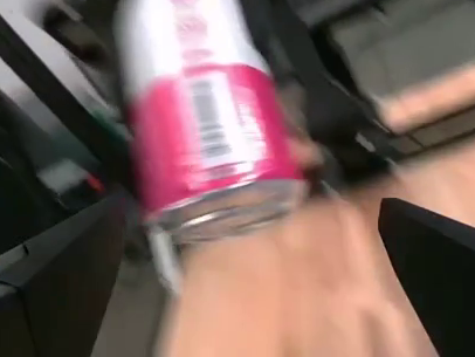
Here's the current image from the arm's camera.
how far to the pink lemonade can near column 220, row 179 from the fingertips
Use mm. Reply in plain English. -> I estimate 25 millimetres.
